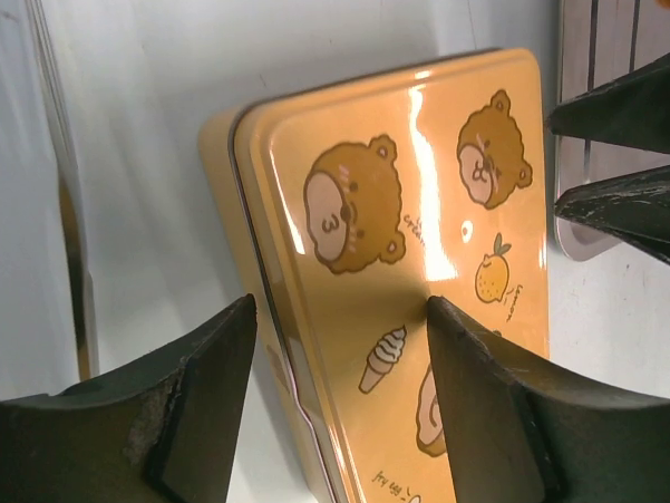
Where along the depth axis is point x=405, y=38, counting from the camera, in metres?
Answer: The range from the camera to point x=405, y=38 is 0.189 m.
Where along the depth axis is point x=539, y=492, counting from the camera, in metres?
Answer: The range from the camera to point x=539, y=492 is 0.067 m.
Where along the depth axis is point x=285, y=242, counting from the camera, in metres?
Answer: The range from the camera to point x=285, y=242 is 0.119 m.
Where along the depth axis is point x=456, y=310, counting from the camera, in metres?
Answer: The range from the camera to point x=456, y=310 is 0.125 m.
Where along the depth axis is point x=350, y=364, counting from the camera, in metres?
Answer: The range from the camera to point x=350, y=364 is 0.139 m.
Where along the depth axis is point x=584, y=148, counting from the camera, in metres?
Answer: The range from the camera to point x=584, y=148 is 0.271 m.
